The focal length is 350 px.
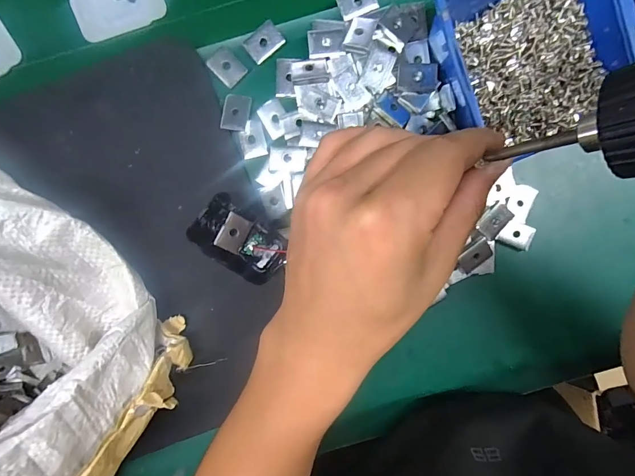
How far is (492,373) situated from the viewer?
0.980 ft

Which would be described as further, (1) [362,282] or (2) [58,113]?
(2) [58,113]

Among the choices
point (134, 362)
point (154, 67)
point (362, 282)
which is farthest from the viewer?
point (154, 67)

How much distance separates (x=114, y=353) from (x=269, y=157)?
0.18 metres

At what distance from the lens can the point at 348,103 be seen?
10.55 inches

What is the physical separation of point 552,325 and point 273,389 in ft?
0.84

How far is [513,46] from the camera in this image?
0.25m

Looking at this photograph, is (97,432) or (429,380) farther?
(429,380)

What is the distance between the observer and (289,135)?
0.28m

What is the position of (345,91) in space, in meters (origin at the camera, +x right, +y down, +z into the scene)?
(0.021, -0.110, 0.267)

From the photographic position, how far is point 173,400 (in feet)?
0.86

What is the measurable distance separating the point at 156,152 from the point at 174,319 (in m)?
0.13

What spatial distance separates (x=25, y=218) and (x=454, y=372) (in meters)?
0.34

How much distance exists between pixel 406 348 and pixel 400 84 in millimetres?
212

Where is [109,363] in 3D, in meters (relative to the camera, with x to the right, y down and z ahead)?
(-0.138, 0.084, 0.234)

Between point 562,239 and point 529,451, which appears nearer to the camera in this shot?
point 529,451

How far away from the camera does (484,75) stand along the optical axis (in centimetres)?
25.3

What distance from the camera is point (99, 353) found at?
23.1cm

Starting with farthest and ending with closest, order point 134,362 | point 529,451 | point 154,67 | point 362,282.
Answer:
point 154,67, point 134,362, point 529,451, point 362,282

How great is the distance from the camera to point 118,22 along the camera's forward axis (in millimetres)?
283

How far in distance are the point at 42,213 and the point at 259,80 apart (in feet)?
0.58

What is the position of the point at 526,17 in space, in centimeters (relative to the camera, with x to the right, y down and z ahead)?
(14.7, -15.5, 25.1)

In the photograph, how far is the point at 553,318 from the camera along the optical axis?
0.991 feet
